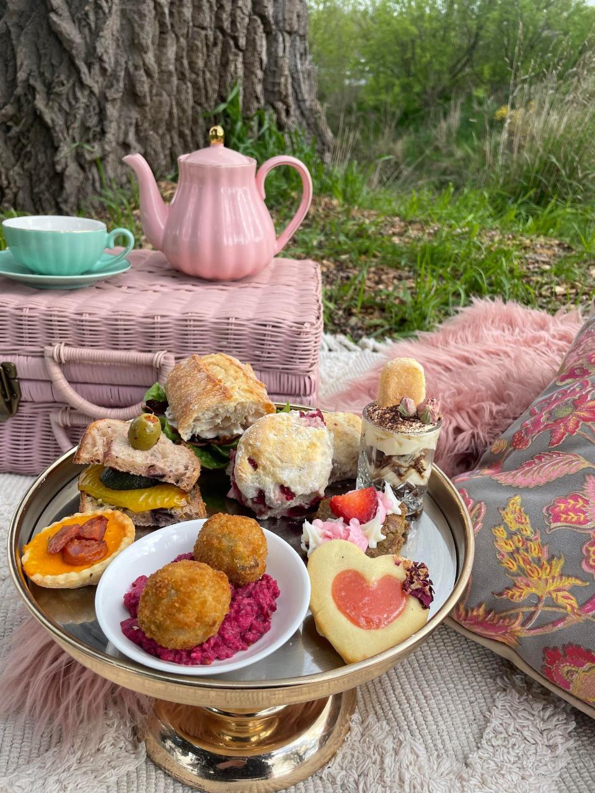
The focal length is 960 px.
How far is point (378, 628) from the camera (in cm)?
61.0
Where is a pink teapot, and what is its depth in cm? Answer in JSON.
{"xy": [217, 211], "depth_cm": 97.8}
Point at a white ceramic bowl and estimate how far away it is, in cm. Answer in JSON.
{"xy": [184, 544], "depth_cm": 65.9}
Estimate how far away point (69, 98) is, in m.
1.440
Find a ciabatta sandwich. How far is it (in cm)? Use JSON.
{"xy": [137, 476], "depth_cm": 68.7}
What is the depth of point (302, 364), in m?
0.904
